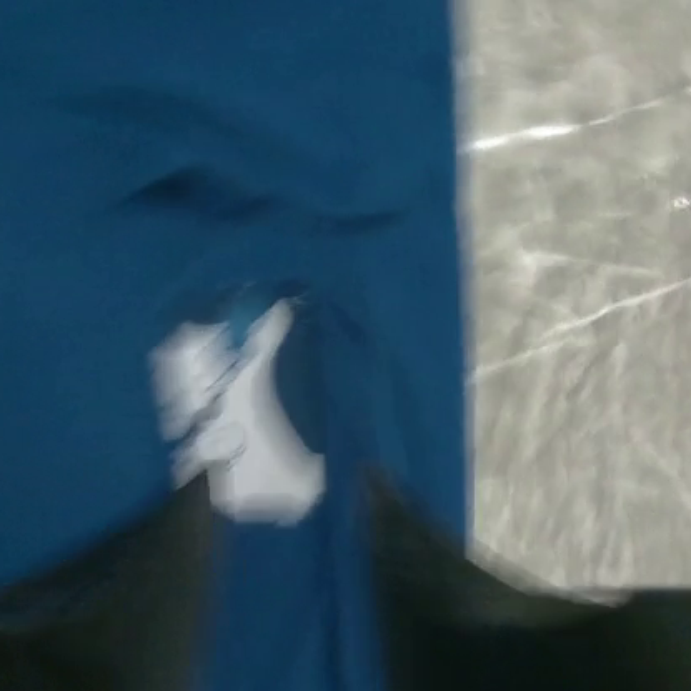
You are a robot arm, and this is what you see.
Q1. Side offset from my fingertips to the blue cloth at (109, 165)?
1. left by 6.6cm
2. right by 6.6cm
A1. 1.

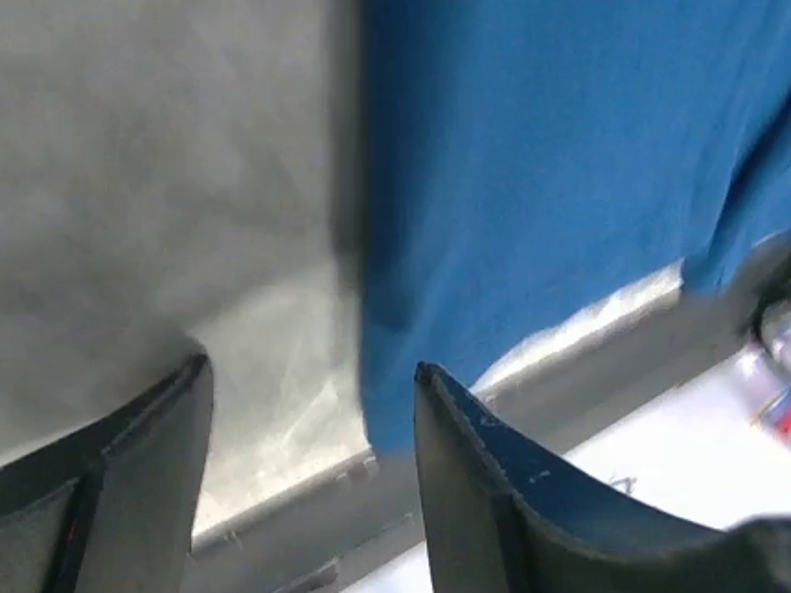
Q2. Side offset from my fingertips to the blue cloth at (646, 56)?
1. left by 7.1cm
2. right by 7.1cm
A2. 2.

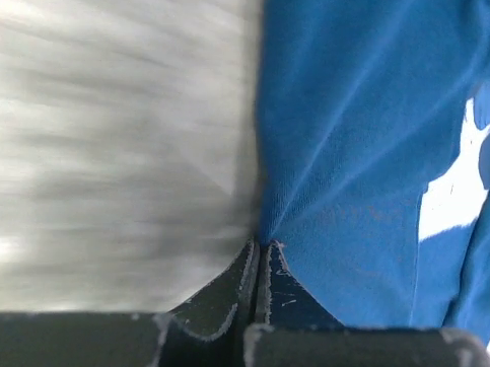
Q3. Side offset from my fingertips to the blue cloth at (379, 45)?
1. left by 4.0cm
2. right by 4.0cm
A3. 2.

